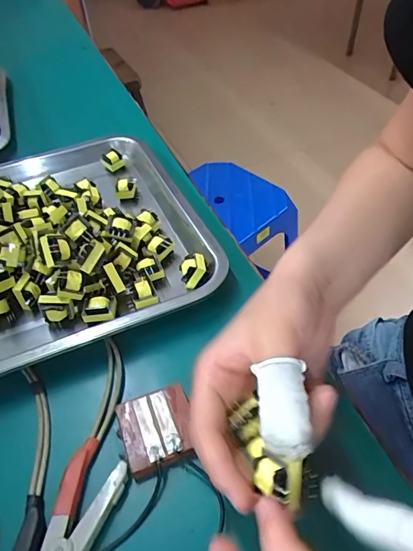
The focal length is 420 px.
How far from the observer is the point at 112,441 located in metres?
0.283

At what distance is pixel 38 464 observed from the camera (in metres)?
0.269

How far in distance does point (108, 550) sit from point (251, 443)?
0.107 meters

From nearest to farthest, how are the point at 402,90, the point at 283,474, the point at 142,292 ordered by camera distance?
the point at 283,474, the point at 142,292, the point at 402,90

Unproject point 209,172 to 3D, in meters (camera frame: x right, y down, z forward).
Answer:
(0.007, -0.239, 0.976)

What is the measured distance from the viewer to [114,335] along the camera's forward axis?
0.320 m

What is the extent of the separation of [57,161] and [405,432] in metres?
0.462

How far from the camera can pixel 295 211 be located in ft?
2.994

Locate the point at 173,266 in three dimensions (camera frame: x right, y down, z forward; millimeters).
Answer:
(-30, -8, 387)

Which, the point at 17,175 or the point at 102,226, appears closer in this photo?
the point at 102,226

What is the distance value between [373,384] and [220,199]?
2.050ft

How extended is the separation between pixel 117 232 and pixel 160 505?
0.714ft

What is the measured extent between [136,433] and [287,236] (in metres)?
0.740

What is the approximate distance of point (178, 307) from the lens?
32.9 centimetres

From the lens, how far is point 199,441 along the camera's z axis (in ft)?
0.694

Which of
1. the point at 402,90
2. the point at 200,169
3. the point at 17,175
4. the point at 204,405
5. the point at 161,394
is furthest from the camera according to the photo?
the point at 402,90

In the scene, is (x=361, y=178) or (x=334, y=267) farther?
(x=361, y=178)

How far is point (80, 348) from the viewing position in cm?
31.3

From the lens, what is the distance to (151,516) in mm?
250

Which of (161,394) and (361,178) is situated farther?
(361,178)

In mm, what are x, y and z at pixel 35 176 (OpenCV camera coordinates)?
(-203, -118, 498)

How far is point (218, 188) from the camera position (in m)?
0.946

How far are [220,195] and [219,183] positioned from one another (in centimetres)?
3.7
